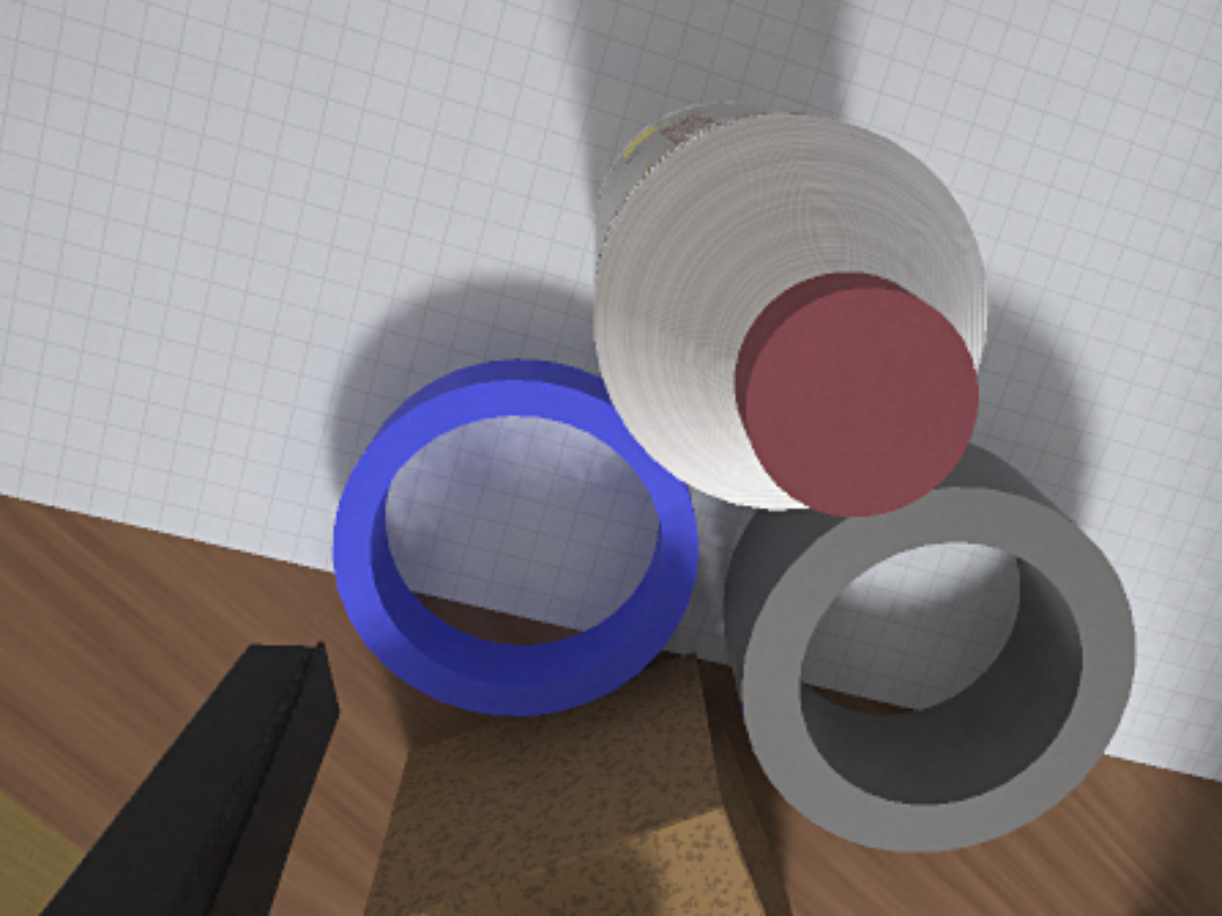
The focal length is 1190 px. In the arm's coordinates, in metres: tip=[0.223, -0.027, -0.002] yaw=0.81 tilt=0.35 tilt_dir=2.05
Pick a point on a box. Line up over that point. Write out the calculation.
Box: at (583, 813)
Going straight down, the gripper lands at: (739, 487)
Offset right in the image ~ -0.026 m
Offset up in the image ~ -0.109 m
Image right, in the arm's axes = (cos(yaw), sin(yaw)) = (cos(0.81), sin(0.81)) = (0.689, 0.724)
Image up, in the arm's axes = (-sin(yaw), cos(yaw)) = (-0.724, 0.689)
Move = offset right * image right + offset up * image up = -0.026 * (0.689, 0.724) + (-0.109) * (-0.724, 0.689) = (0.061, -0.094) m
Goal = tip + move = (0.223, -0.027) + (0.061, -0.094) = (0.284, -0.121) m
Distance to move = sqrt(0.061**2 + (-0.094)**2) = 0.112 m
Lined up before moving (within 0.02 m)? 0.112 >= 0.02, so no
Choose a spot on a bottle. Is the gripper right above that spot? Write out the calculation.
Bottle: at (826, 348)
Going straight down, the gripper lands at: (739, 487)
Offset right in the image ~ 0.005 m
Offset up in the image ~ 0.034 m
Image right, in the arm's axes = (cos(yaw), sin(yaw)) = (cos(0.81), sin(0.81)) = (0.689, 0.724)
Image up, in the arm's axes = (-sin(yaw), cos(yaw)) = (-0.724, 0.689)
Move = offset right * image right + offset up * image up = 0.005 * (0.689, 0.724) + 0.034 * (-0.724, 0.689) = (-0.021, 0.027) m
Goal = tip + move = (0.223, -0.027) + (-0.021, 0.027) = (0.202, 0.000) m
Distance to move = sqrt((-0.021)**2 + 0.027**2) = 0.034 m
Lined up (within 0.02 m)? 0.034 >= 0.02, so no
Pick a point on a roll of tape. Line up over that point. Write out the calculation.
Roll of tape: at (471, 657)
Going straight down, the gripper lands at: (739, 487)
Offset right in the image ~ -0.057 m
Offset up in the image ~ -0.091 m
Image right, in the arm's axes = (cos(yaw), sin(yaw)) = (cos(0.81), sin(0.81)) = (0.689, 0.724)
Image up, in the arm's axes = (-sin(yaw), cos(yaw)) = (-0.724, 0.689)
Move = offset right * image right + offset up * image up = -0.057 * (0.689, 0.724) + (-0.091) * (-0.724, 0.689) = (0.027, -0.104) m
Goal = tip + move = (0.223, -0.027) + (0.027, -0.104) = (0.250, -0.131) m
Distance to move = sqrt(0.027**2 + (-0.104)**2) = 0.107 m
Lined up before moving (within 0.02 m)? 0.107 >= 0.02, so no
